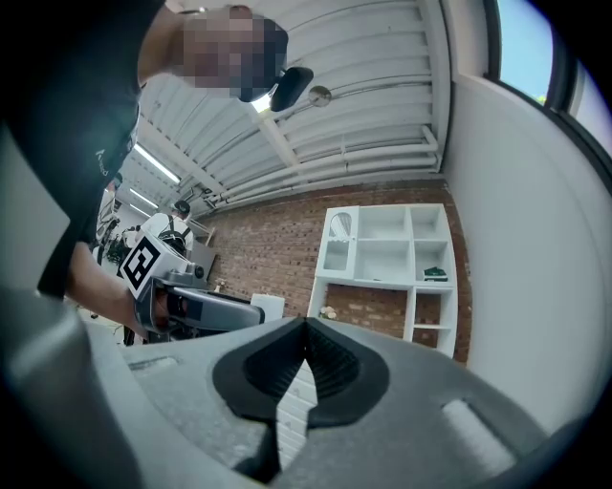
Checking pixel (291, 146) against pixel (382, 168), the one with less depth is pixel (382, 168).
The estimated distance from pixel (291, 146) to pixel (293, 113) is 0.50m.
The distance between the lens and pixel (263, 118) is 1.38m.
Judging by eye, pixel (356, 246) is 1.12m from the camera.
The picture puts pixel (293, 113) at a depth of 1.50m.
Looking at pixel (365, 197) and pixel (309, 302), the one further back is pixel (365, 197).
